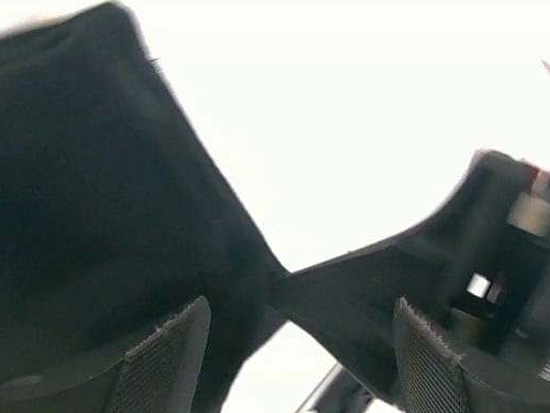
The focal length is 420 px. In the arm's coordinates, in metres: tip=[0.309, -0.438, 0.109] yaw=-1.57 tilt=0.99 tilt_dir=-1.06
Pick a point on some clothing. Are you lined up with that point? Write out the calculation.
Clothing: pixel (69, 209)
Spot straight below the gripper: (169, 248)
Gap right in the picture ~ -0.035 m
Gap up in the picture ~ 0.026 m
Picture right, in the arm's axes = (cos(yaw), sin(yaw)) = (cos(-1.57), sin(-1.57)) = (0.001, -1.000)
Picture up, in the arm's axes = (-sin(yaw), cos(yaw)) = (1.000, 0.001)
Move = gap right * picture right + gap up * picture up = -0.035 * (0.001, -1.000) + 0.026 * (1.000, 0.001) = (0.026, 0.035) m
New position = tip + move = (0.309, -0.438) + (0.026, 0.035) = (0.335, -0.403) m
Distance to move = sqrt(0.026**2 + 0.035**2) = 0.044 m
Lined up (within 0.02 m)? 0.044 >= 0.02, so no
